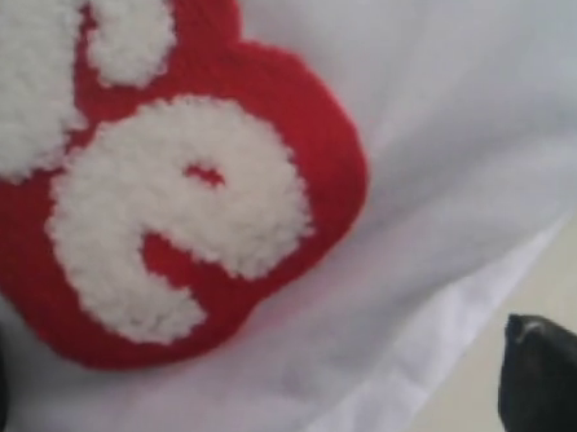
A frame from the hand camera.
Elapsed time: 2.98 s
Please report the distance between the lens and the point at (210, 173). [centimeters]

11.5 cm

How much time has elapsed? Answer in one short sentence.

The elapsed time is 2.98 s.

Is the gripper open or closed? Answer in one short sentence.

The gripper looks open, with dark parts apart at the left and right edges.

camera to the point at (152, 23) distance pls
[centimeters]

10.7 cm

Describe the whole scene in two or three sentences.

A close, slightly blurry view shows white fabric with a patch of fluffy off-white lettering on a red backing. A pale beige surface shows at the lower right, and dark parts, likely the gripper's, are at the lower edges of the picture.

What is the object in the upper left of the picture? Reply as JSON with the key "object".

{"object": "fuzzy letter patch"}

